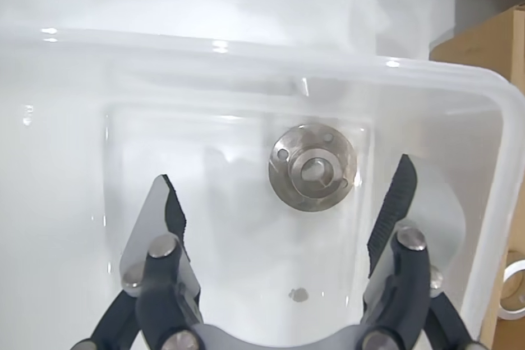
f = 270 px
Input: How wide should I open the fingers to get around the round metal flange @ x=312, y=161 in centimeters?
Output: 6.0 cm
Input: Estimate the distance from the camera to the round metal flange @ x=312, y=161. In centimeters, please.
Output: 18.4 cm
